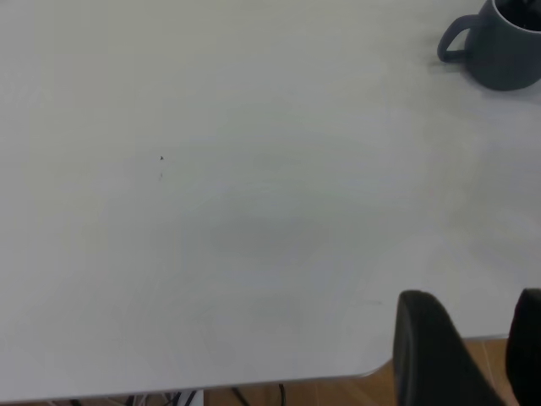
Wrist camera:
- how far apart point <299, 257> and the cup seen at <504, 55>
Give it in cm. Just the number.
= 28.6
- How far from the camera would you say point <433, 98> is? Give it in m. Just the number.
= 0.567
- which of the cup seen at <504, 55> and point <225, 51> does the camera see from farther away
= point <225, 51>
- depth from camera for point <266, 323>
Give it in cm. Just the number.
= 46.9
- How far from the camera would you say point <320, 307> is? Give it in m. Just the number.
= 0.474
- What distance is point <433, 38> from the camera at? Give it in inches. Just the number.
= 23.7
